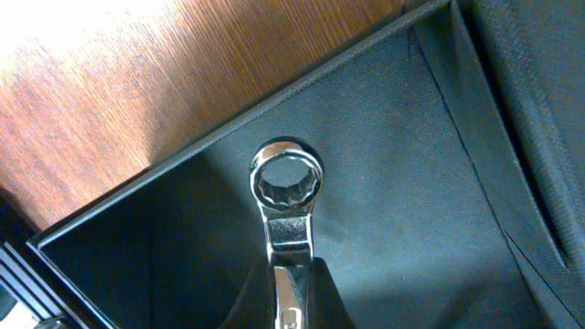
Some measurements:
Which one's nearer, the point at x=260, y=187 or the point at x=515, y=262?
The point at x=260, y=187.
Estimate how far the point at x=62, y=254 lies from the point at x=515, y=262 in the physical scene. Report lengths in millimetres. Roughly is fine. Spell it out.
Two hundred thirty-one millimetres.
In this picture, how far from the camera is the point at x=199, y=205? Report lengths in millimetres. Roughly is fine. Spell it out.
Two hundred millimetres.
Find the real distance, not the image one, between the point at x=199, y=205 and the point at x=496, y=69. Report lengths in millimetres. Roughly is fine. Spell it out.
One hundred seventy-nine millimetres.
